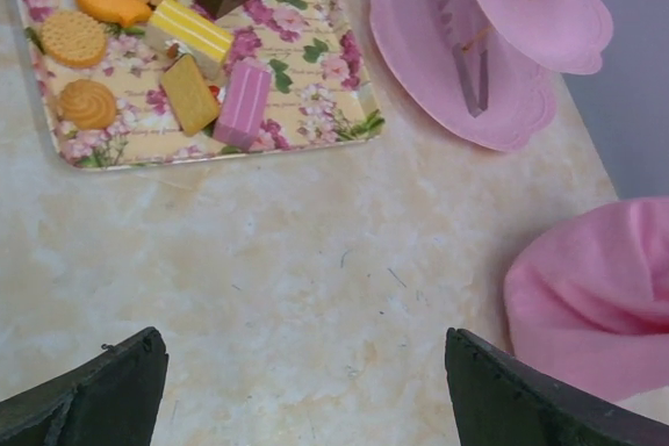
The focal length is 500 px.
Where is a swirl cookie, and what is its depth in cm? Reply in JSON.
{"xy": [85, 101], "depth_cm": 37.4}
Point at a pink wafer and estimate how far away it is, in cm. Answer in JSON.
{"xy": [243, 108], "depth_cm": 40.8}
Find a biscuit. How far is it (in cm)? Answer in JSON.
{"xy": [72, 33], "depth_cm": 38.6}
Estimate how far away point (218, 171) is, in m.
0.419
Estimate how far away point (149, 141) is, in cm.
39.9
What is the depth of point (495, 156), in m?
0.560
